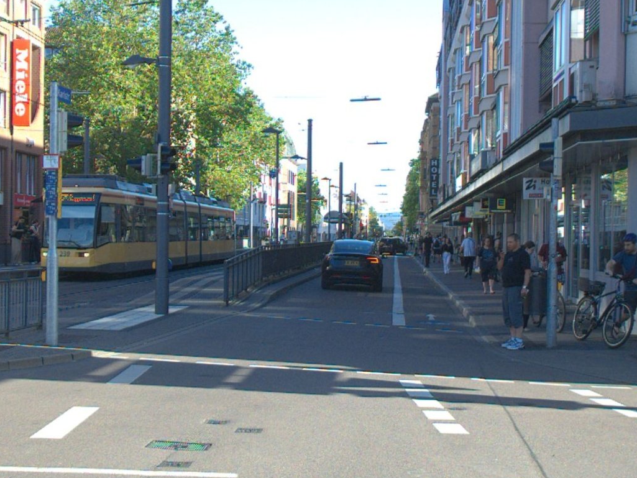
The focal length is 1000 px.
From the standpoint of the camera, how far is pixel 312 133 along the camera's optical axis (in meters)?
45.6

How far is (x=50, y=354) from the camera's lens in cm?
1199

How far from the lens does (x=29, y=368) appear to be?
11.4m

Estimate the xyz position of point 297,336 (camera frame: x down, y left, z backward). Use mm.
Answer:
(1487, 337, -16053)

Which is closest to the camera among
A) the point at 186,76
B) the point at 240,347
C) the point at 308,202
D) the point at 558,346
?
the point at 240,347

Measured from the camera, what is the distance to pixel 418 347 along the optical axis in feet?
50.1

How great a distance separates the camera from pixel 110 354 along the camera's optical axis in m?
12.9

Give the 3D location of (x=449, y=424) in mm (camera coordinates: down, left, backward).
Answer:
(1558, -1154, -8868)

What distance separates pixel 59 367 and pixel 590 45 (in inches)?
544

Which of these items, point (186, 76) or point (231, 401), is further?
point (186, 76)

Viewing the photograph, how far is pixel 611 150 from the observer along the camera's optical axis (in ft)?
62.5

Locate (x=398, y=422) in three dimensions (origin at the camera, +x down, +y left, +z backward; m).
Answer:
(1.55, -0.70, -8.90)

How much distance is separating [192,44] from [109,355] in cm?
6854

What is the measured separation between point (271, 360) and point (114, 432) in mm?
5045

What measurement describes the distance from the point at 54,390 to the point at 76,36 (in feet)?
222

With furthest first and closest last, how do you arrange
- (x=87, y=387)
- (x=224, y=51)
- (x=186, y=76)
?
(x=224, y=51) > (x=186, y=76) > (x=87, y=387)

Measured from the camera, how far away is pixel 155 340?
48.1 feet

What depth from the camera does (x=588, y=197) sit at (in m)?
24.3

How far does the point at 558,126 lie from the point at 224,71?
64.9 m

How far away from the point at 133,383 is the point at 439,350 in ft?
18.4

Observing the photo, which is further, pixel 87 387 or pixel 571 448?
pixel 87 387

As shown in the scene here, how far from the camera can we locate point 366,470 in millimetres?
6918

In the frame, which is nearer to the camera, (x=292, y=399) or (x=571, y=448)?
(x=571, y=448)
